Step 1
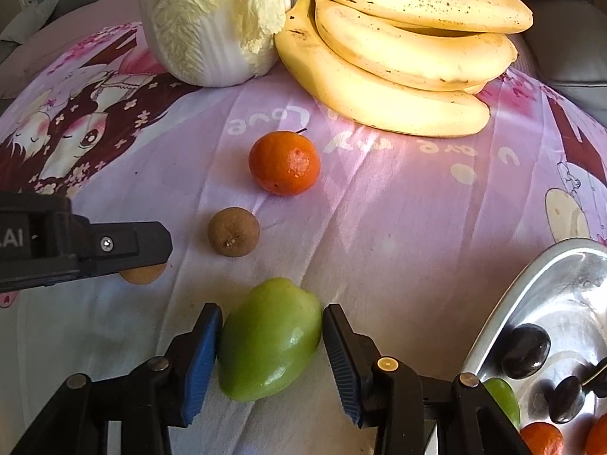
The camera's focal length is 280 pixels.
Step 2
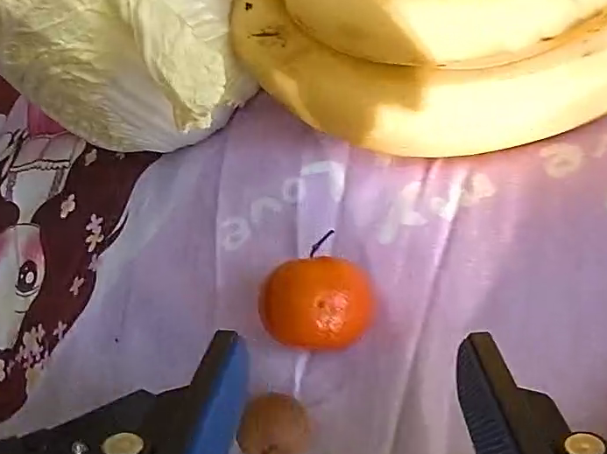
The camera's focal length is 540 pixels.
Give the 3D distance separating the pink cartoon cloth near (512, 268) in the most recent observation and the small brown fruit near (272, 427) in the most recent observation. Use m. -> 0.094 metres
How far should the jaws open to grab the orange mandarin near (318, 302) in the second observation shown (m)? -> 0.038 metres
